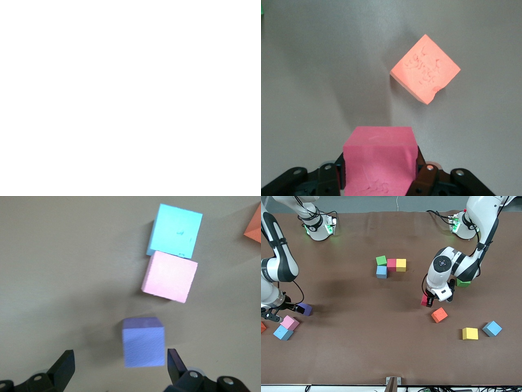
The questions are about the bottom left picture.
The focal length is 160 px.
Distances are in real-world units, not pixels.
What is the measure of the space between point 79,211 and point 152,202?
126 millimetres

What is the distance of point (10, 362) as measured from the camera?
289mm

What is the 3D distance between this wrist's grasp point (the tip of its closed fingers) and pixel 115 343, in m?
0.130

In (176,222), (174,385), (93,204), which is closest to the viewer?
(174,385)

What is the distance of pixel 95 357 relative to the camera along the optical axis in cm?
29.1

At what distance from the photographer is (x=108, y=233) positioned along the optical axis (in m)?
0.269

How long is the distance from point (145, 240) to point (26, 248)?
0.671ft

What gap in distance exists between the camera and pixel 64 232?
26.7cm

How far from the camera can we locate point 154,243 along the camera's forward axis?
22.0 centimetres

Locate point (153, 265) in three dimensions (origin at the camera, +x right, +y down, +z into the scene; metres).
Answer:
(0.031, -0.041, 0.221)

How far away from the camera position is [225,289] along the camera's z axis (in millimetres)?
281

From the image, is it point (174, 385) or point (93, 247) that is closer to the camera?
point (174, 385)

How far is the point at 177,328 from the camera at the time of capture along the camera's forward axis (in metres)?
0.287

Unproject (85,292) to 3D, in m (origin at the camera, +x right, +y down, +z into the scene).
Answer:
(-0.081, -0.004, 0.278)

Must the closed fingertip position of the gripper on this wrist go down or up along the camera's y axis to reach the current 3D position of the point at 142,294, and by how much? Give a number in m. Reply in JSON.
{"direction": "up", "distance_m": 0.060}

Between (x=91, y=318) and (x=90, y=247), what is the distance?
0.125 metres

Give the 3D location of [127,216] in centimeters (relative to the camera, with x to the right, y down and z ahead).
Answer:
(-0.6, -13.3, 26.6)

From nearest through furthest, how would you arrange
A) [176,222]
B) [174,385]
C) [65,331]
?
1. [174,385]
2. [176,222]
3. [65,331]

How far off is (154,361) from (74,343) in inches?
5.87

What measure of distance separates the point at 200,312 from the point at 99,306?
0.594 ft

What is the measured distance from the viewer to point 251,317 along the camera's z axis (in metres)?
0.286

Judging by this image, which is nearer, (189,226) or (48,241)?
(189,226)

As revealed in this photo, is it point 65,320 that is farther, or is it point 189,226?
point 65,320

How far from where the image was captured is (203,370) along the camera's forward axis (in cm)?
29.6

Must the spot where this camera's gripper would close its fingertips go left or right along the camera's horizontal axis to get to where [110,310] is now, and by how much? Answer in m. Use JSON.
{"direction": "left", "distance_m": 0.026}

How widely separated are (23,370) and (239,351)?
16.01 inches

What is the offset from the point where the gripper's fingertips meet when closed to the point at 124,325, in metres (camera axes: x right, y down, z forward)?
(0.000, -0.012, 0.082)
